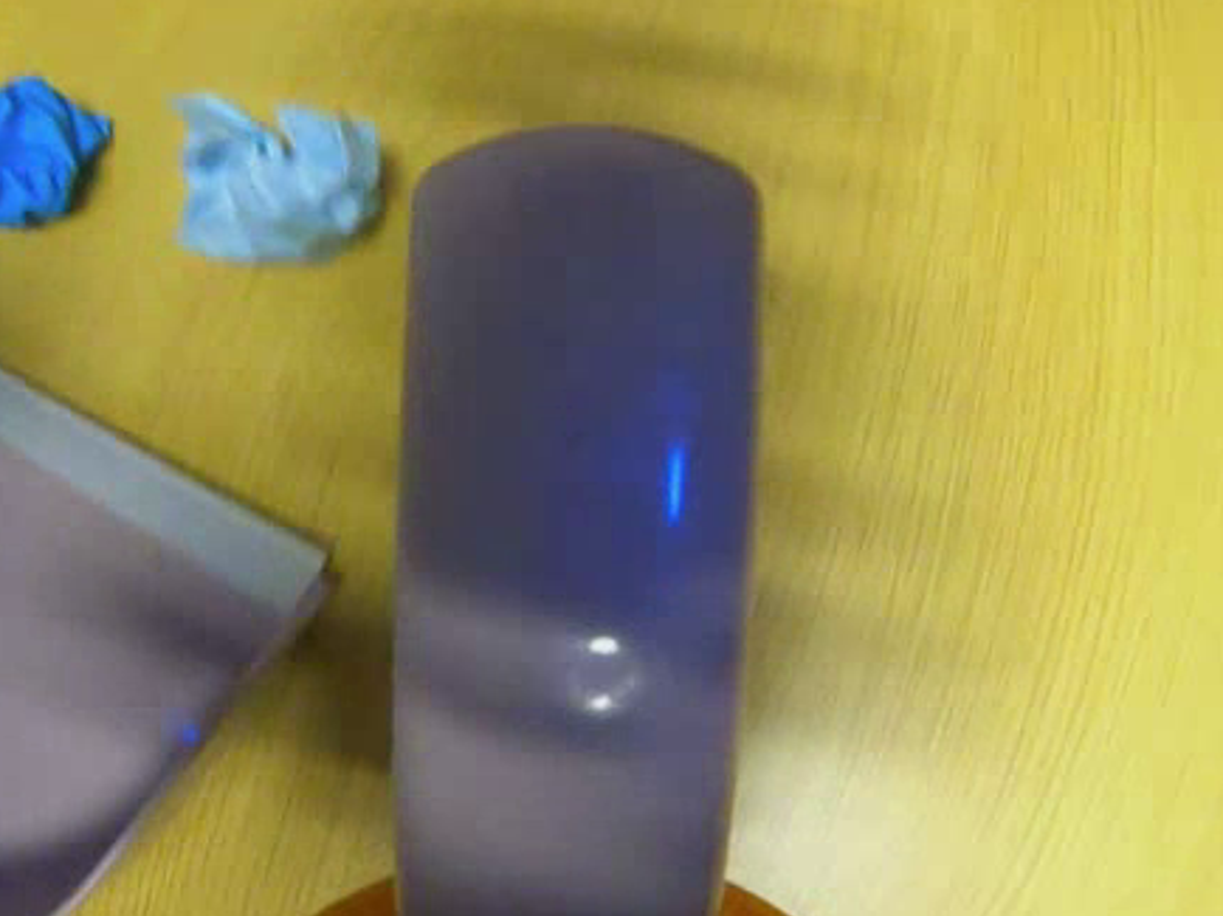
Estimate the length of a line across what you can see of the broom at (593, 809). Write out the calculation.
Actual size: about 3.5 cm
Edge pixels: (395, 801), (728, 815)
Apparent size = sqrt((728 - 395)^2 + (815 - 801)^2) = 333 px
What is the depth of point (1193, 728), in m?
0.175
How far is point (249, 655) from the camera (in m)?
0.190
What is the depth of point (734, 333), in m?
0.086
